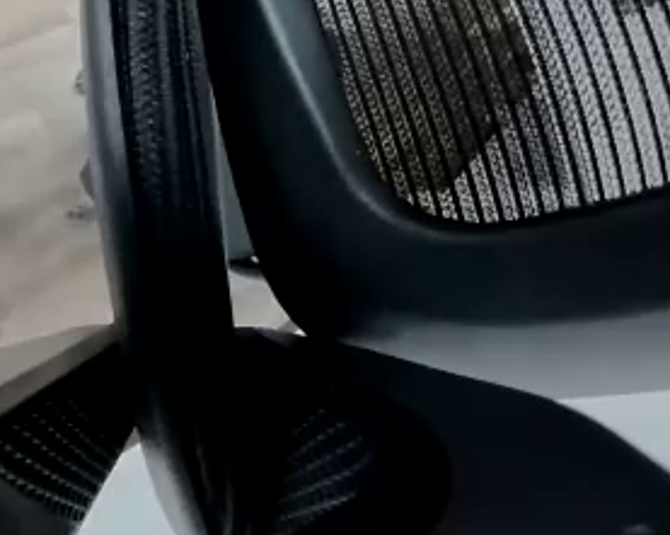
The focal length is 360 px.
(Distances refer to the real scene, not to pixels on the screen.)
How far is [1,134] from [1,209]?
19.5 centimetres

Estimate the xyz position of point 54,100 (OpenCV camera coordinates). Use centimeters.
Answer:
(-68.0, -38.9, 65.2)

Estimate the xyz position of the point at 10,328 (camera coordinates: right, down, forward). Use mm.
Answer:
(-768, 217, 704)

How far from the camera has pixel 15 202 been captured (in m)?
0.65

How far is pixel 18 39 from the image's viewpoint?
54.6cm

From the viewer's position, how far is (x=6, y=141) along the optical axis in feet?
1.96

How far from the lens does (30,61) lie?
584 mm

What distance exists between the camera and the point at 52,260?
741mm

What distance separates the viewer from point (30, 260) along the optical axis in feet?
2.31

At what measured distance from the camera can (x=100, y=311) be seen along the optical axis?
85.0cm

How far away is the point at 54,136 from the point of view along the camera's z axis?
0.68 meters

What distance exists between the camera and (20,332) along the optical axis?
723 millimetres

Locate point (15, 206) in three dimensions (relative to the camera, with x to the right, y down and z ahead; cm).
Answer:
(-75.2, -9.8, 65.2)
